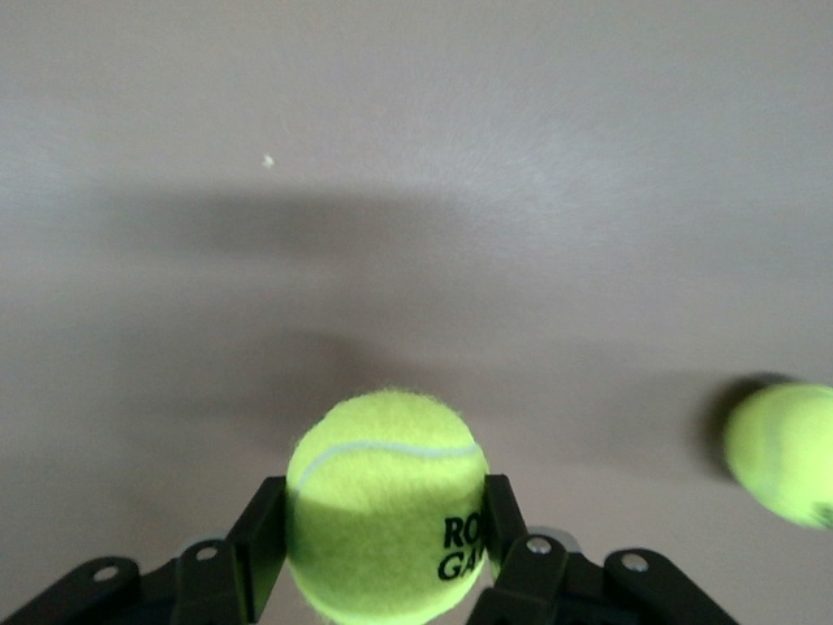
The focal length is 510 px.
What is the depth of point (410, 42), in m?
0.24
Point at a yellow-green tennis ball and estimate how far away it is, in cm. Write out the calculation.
Location: (385, 478)
Endpoints: (288, 507), (480, 507)
Span in the image = 480 - 288 = 192 px
True span ≈ 5.3 cm
Distance from the camera = focal length · true span / span in the image = 510 · 5.3 / 192 = 14.1 cm
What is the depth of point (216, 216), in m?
0.25
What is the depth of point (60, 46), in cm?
23.5
